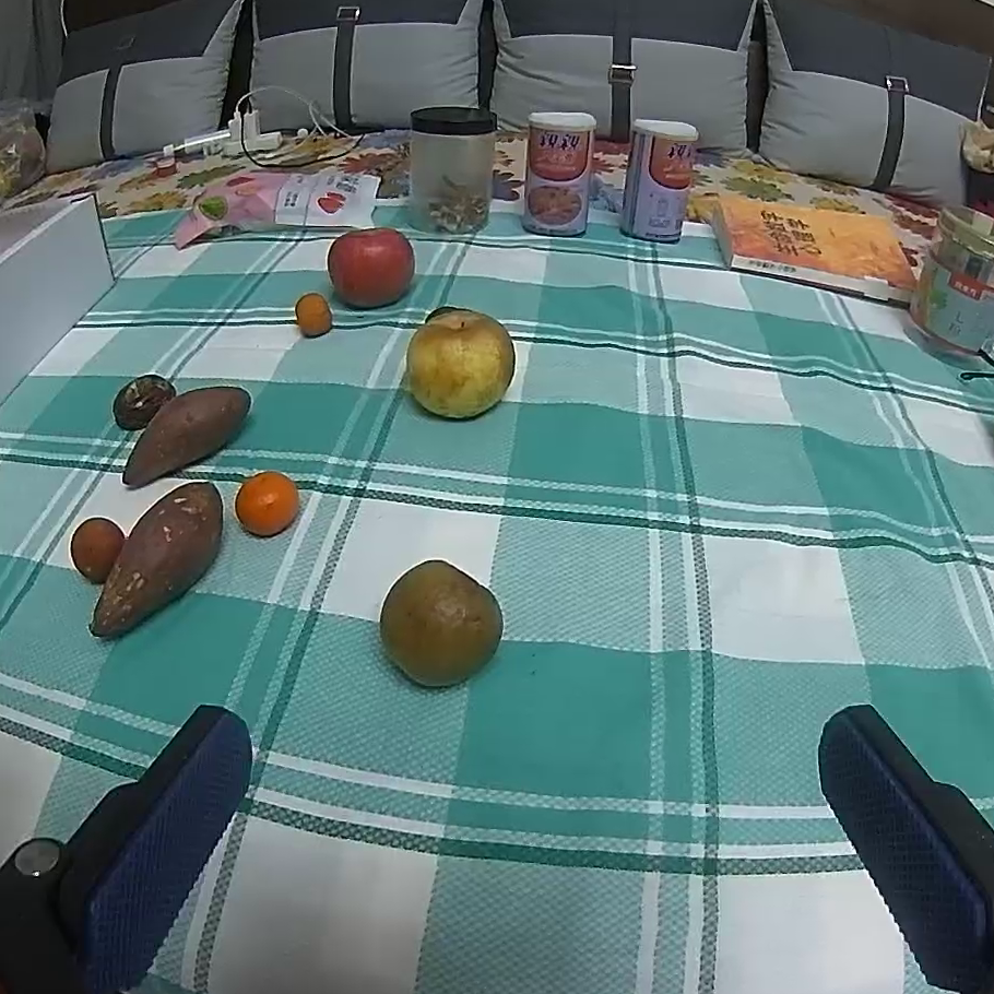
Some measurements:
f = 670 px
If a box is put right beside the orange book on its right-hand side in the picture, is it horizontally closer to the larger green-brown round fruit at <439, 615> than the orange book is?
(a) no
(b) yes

a

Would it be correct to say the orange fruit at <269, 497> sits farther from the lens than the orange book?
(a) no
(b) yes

a

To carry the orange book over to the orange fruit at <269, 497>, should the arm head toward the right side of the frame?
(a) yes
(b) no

b

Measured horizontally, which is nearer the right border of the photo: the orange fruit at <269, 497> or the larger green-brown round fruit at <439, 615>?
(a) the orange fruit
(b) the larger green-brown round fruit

b

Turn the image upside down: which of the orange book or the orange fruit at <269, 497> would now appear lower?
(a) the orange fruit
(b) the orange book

b

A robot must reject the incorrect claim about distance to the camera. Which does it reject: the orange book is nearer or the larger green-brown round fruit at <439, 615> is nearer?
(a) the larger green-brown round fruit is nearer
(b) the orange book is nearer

b

